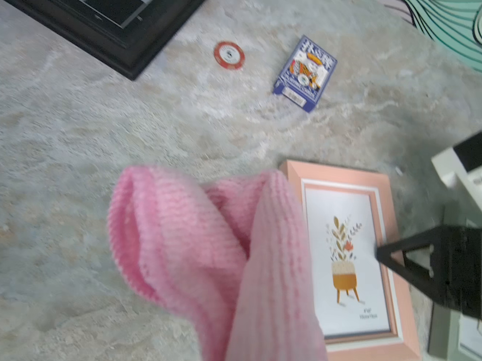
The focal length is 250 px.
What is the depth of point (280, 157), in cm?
28.8
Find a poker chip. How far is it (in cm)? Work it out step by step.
Pixel: (229, 56)
Endpoints: (215, 48), (243, 62)
Apparent size = √((243 - 215)² + (62 - 48)²) = 31 px
True size ≈ 3.8 cm
Distance = focal length × true size / apparent size = 250 × 3.8 / 31 = 30.6 cm
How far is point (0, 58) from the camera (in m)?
0.23
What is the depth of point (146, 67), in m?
0.27
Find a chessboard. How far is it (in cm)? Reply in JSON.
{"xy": [118, 12], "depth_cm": 24.1}
